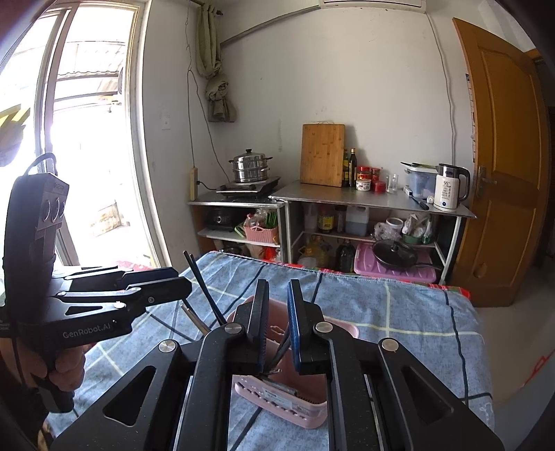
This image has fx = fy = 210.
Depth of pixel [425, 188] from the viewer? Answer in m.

That's 1.039 m.

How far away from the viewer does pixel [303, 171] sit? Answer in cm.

It's 148.5 cm away.

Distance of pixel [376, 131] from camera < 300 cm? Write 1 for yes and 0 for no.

1

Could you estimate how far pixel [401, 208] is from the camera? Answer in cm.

Looks like 94.1 cm.

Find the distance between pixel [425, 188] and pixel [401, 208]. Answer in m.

It's about 0.320 m.

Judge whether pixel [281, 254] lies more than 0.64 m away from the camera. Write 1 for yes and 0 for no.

1

